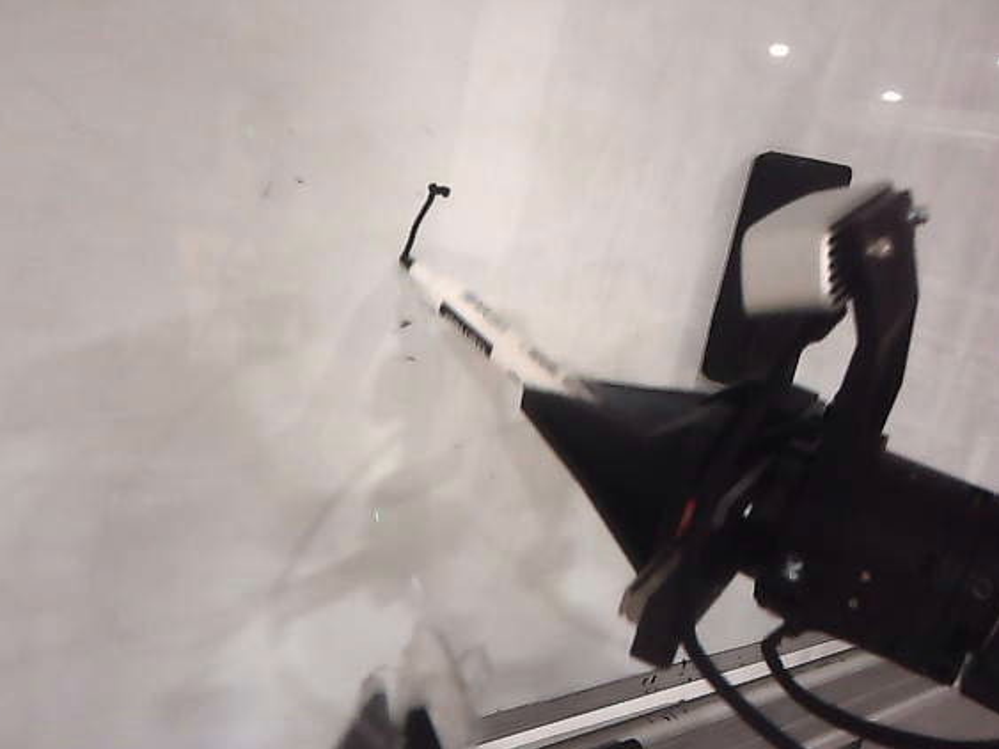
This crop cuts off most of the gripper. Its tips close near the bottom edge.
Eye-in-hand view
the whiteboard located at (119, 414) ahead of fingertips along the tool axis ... 18.1 centimetres.
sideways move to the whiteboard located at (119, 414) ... 11.6 centimetres to the left.
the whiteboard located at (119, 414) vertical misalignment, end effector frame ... 6.5 centimetres down.
